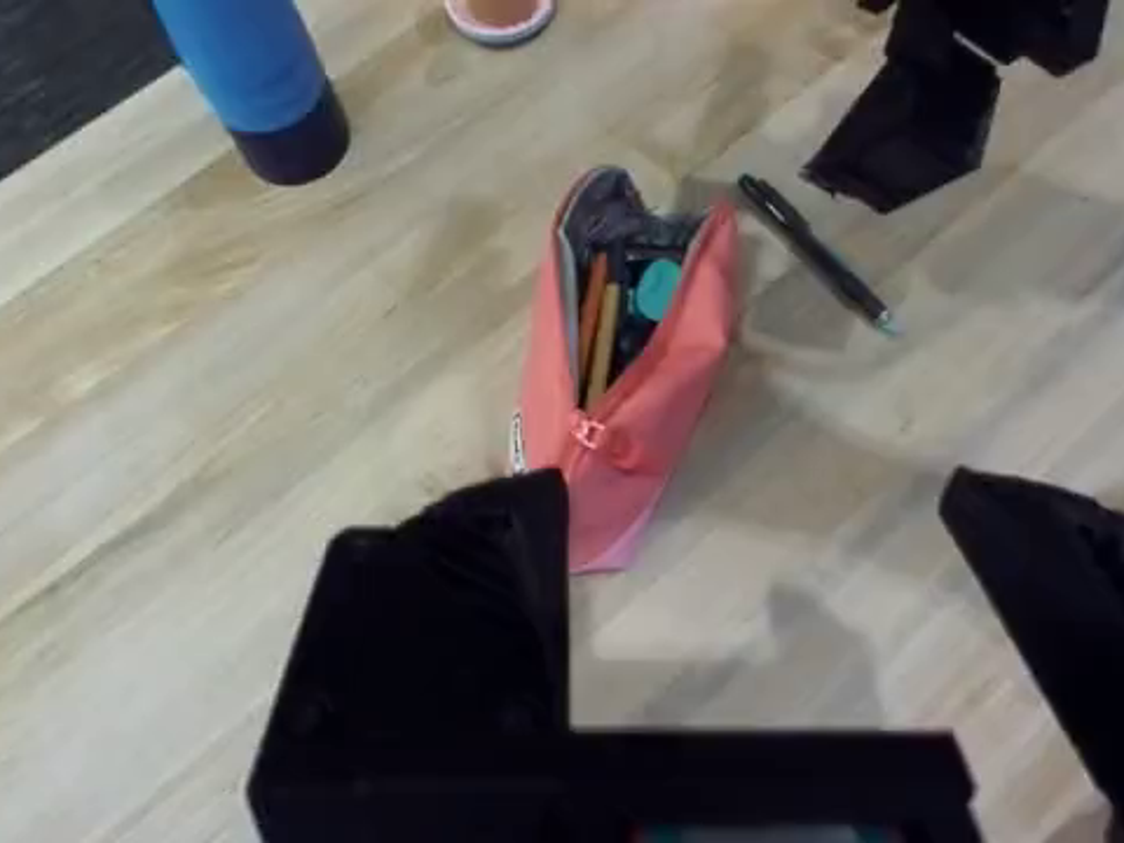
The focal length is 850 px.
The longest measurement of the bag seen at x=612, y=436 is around 22 cm.
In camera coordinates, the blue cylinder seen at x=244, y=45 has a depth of 47 cm.
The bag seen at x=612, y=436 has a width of 10 cm.
